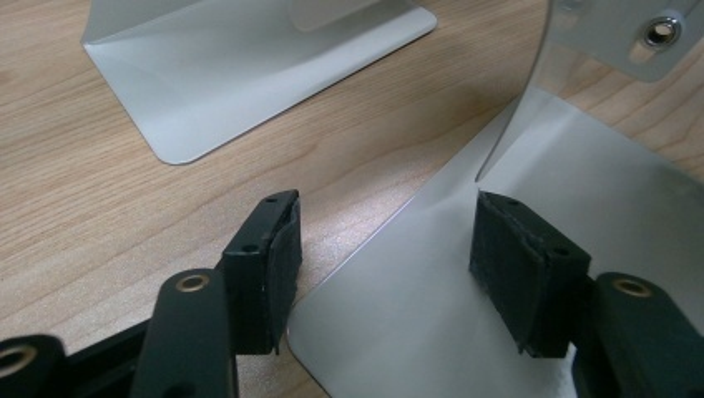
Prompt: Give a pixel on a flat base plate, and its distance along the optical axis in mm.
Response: (415, 332), 99 mm

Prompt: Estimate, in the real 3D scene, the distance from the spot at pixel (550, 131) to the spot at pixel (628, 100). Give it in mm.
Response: Best guess: 42 mm.

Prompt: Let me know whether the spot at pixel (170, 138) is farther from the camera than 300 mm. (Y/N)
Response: N

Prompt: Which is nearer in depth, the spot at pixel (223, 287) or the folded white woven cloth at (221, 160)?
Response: I'd need a view that shows the folded white woven cloth, and this one doesn't.

